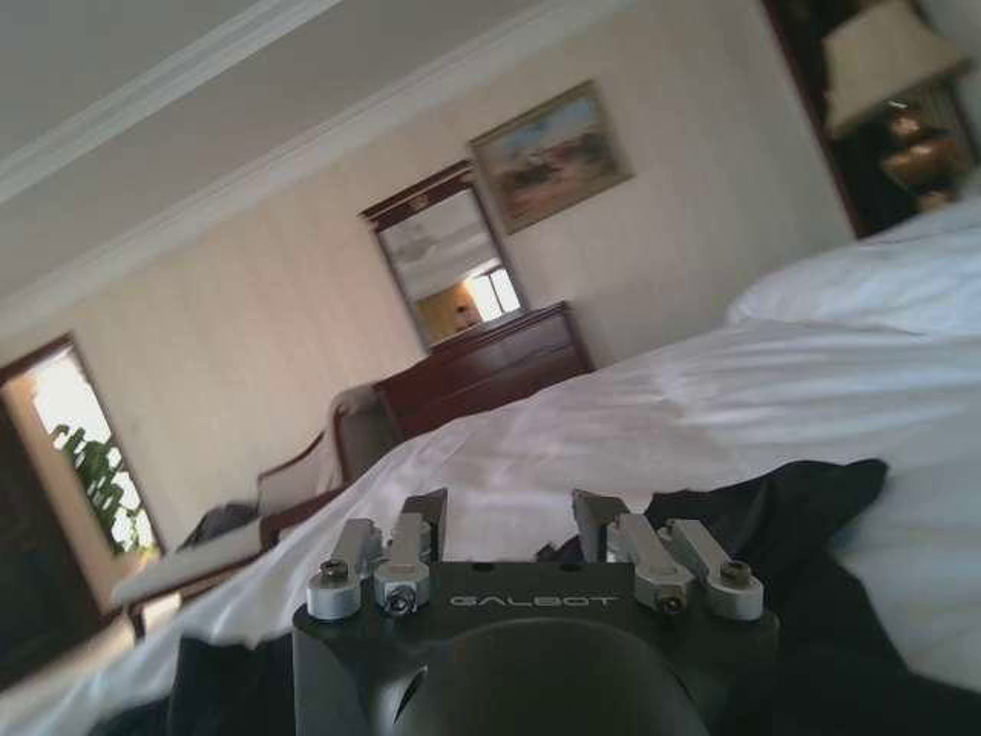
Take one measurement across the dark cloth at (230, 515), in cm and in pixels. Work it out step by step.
Real span ≈ 41.0 cm
Endpoints: (190, 532), (254, 507)
Span in the image = sqrt((254 - 190)^2 + (532 - 507)^2) = 69 px
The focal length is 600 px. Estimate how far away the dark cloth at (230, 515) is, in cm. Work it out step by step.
Distance from the camera = focal length * real span / span in the image = 600 * 41.0 / 69 = 356.5 cm
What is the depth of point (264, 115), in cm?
323.5
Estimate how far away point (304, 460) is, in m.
3.761
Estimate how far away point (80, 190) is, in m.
3.187
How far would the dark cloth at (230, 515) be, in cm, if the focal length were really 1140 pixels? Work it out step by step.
Distance from the camera = focal length * real span / span in the image = 1140 * 41.0 / 69 = 677.4 cm
